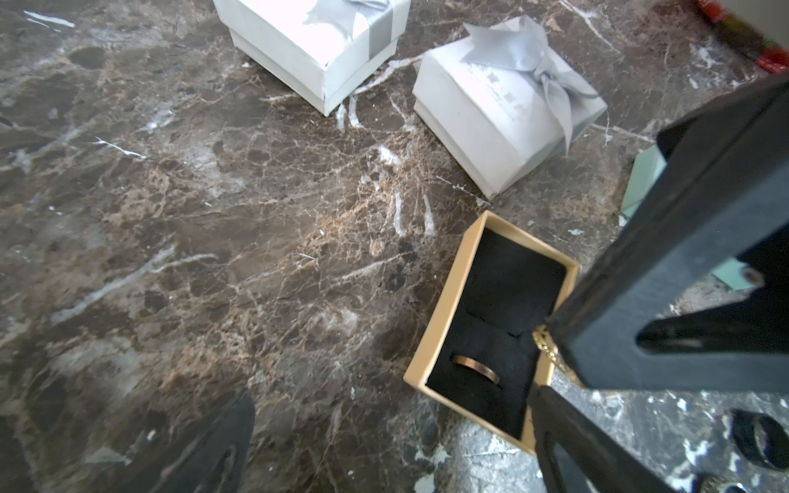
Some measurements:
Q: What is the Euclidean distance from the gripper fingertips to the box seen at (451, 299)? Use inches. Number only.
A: 1.7
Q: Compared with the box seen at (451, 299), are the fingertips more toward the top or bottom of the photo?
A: bottom
